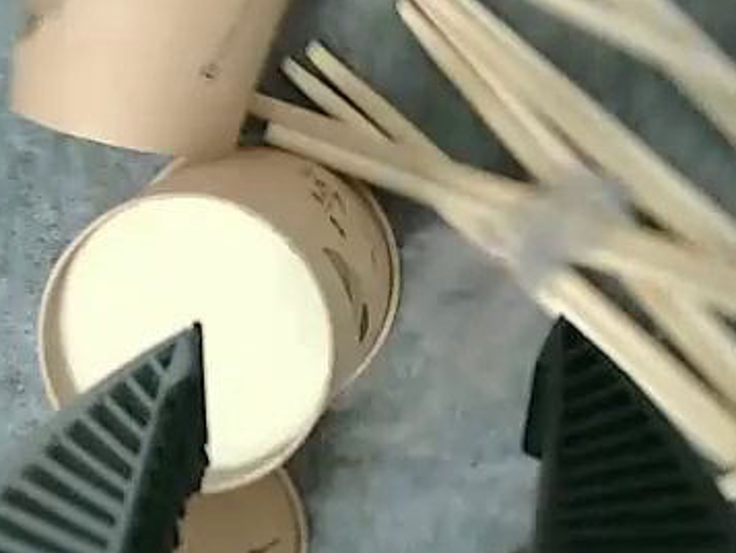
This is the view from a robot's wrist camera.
camera to the spot at (213, 256) distance pls
Answer in cm.
Roughly 17.6 cm.
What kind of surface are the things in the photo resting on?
A mottled grey surface
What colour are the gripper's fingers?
Black
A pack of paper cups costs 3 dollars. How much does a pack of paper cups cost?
A pack of paper cups costs 3 dollars.
Can you tell how far the chopsticks at (611, 137) is from the camera? Answer in cm.
Roughly 23.5 cm.
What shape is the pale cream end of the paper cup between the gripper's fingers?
It is round, like a circle.
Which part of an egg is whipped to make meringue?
The egg white
Depth estimate for the spot at (588, 100), please. Answer in cm.
Roughly 23.3 cm.
